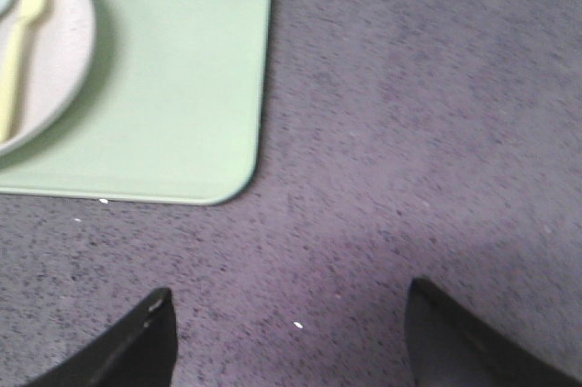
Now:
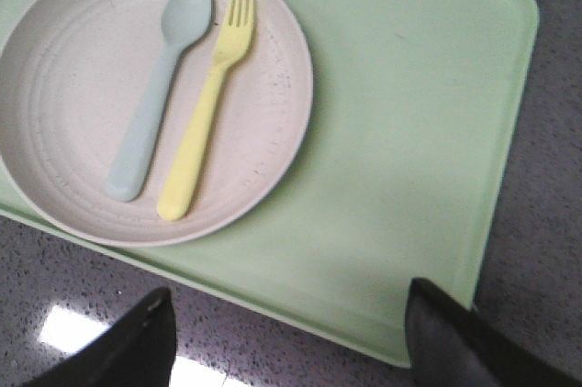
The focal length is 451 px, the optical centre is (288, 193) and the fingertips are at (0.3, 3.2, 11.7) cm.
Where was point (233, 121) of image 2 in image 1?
[42, 64]
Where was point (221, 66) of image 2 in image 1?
[21, 24]
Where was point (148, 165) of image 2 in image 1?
out of view
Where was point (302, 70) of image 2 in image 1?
[88, 8]
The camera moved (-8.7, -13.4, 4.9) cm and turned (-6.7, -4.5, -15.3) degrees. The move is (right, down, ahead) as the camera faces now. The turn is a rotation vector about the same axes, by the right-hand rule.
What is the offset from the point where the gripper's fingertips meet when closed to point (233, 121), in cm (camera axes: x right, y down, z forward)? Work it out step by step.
Match in image 1: (42, 64)
Lens distortion: small
Corrected for the turn = (42, 64) rotated by (6.7, 4.5, 15.3) degrees = (125, -47)
Disparity in y = -47 − 121 = -168 px
Pixels from centre = -47 − 193 = -240 px
Depth = (focal length × move down − pixels from centre × move ahead) ÷ disparity = (451 × (-13.4) − (-240) × 4.9) ÷ (-168) = (-6043.4 − (-1176)) ÷ (-168) = -4867.4 ÷ (-168) = 29.0 cm
Right of the camera = (x − centre x) × depth ÷ focal length = (233 − 288) × 29.0 ÷ 451 = -3.5 cm
Down from the camera = (y − centre y) × depth ÷ focal length = (121 − 193) × 29.0 ÷ 451 = -4.6 cm
From the fingertips = (right, down, depth) − fingertips = (-3.5, -4.6, 29.0) − (0.3, 3.2, 11.7) = (-3.8, -7.8, 17.3) cm
Would closing now pinch that exact spot? no
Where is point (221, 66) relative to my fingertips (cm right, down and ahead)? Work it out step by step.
Match in image 1: (21, 24)
Lens distortion: small
Corrected for the turn = (21, 24) rotated by (6.7, 4.5, 15.3) degrees = (113, -93)
Disparity in y = -93 − 66 = -159 px
Pixels from centre = -93 − 193 = -286 px
Depth = (focal length × move down − pixels from centre × move ahead) ÷ disparity = (451 × (-13.4) − (-286) × 4.9) ÷ (-159) = (-6043.4 − (-1401.4)) ÷ (-159) = -4642 ÷ (-159) = 29.2 cm
Right of the camera = (x − centre x) × depth ÷ focal length = (221 − 288) × 29.2 ÷ 451 = -4.3 cm
Down from the camera = (y − centre y) × depth ÷ focal length = (66 − 193) × 29.2 ÷ 451 = -8.2 cm
From the fingertips = (right, down, depth) − fingertips = (-4.3, -8.2, 29.2) − (0.3, 3.2, 11.7) = (-4.6, -11.4, 17.5) cm
Would closing now pinch that exact spot? no
